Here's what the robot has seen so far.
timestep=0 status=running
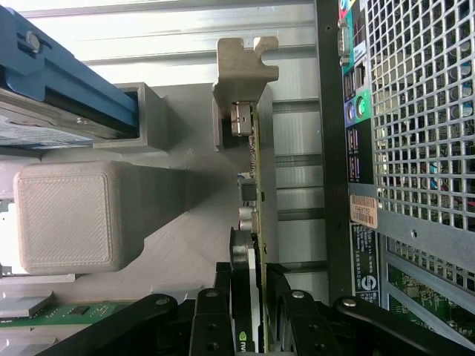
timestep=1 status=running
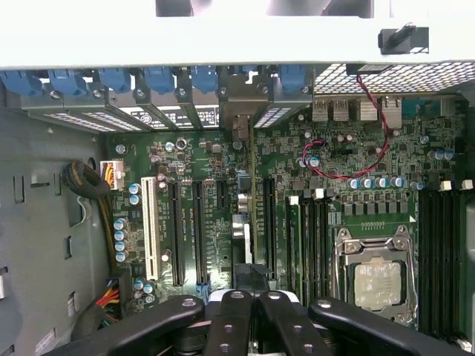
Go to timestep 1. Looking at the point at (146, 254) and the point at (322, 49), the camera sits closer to the point at (322, 49).
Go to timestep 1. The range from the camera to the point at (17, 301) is 14 cm.
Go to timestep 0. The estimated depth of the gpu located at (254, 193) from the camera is 15 cm.
